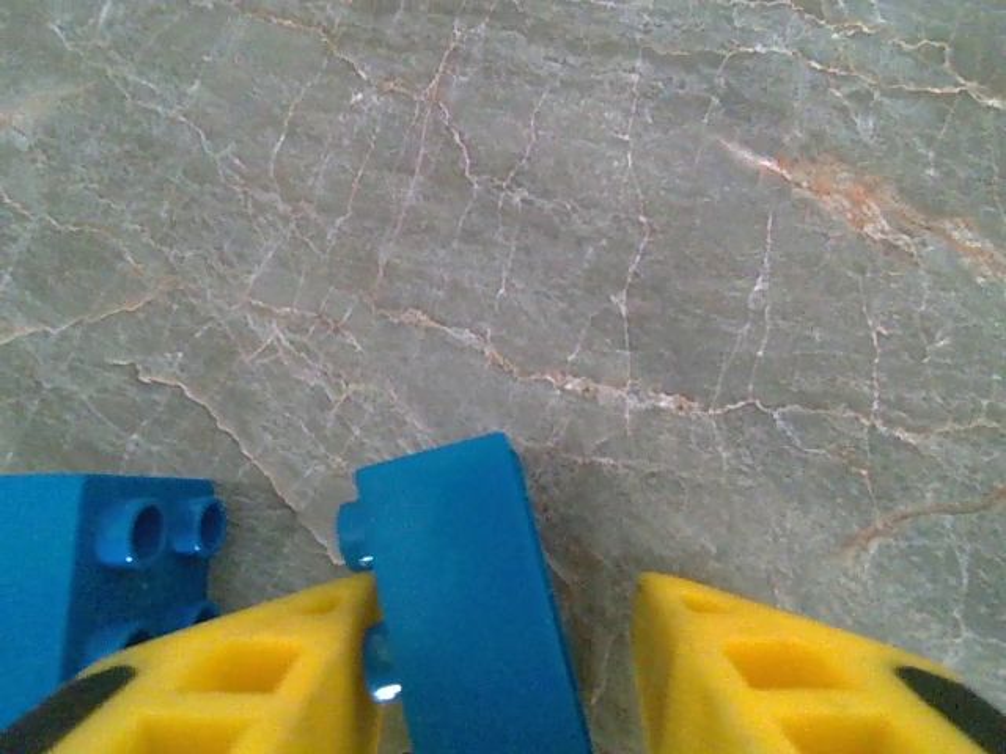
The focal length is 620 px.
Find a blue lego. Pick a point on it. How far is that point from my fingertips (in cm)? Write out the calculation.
Where the fingertips would meet: at (511, 602), depth ≈ 9.3 cm
Blue lego: at (469, 643), depth ≈ 7.3 cm
Ahead = object depth - fingertip depth = 7.3 - 9.3 = -2.0 cm
Right of the fingertips ≈ -0.5 cm
Down from the fingertips ≈ -0.3 cm
Total distance = √(ahead² + right² + down²) = √((-2.0)² + (-0.5)² + (-0.3)²) = 2.1 cm
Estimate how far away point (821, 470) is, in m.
0.101
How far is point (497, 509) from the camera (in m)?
0.076
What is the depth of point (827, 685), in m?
0.065
